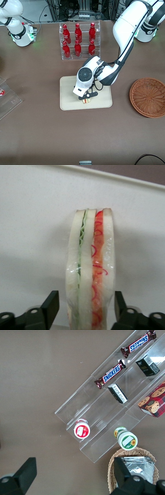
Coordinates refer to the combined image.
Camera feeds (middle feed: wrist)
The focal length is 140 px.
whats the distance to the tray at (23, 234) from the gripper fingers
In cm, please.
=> It measures 12.3 cm.
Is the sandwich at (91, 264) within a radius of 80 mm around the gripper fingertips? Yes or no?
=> Yes.
